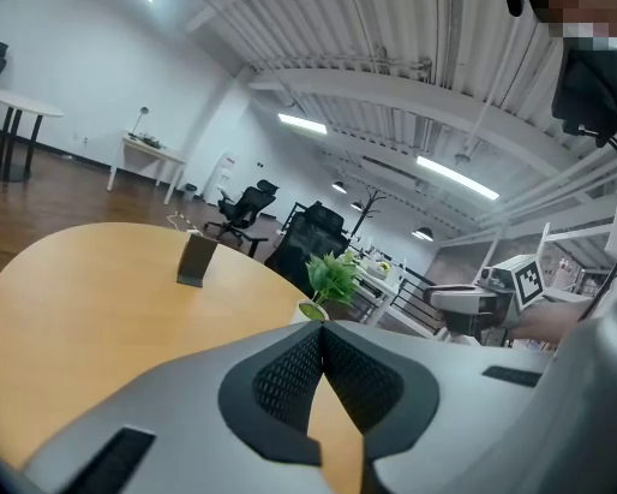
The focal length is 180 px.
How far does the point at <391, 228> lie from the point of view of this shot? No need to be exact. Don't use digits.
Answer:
five hundred fifteen centimetres
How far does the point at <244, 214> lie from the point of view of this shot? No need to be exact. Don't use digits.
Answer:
two hundred fifty-five centimetres
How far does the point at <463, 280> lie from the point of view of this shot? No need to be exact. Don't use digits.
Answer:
three hundred forty-one centimetres
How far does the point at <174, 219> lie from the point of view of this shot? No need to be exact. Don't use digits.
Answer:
two hundred twenty-nine centimetres
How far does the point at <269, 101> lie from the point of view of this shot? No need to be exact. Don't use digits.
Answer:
three hundred fifty-four centimetres
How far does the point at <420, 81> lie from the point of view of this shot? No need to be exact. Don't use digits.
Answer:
one hundred thirty-six centimetres
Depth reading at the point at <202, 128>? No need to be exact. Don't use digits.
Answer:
two hundred ninety-one centimetres
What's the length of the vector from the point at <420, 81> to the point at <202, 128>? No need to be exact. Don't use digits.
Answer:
three hundred eighty-two centimetres
